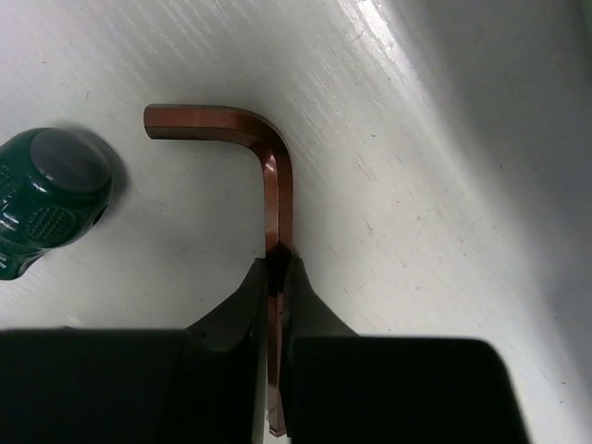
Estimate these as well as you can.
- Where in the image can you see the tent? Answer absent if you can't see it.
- absent
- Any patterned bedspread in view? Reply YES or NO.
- NO
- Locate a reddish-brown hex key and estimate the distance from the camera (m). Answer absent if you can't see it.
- (268,157), 0.121 m
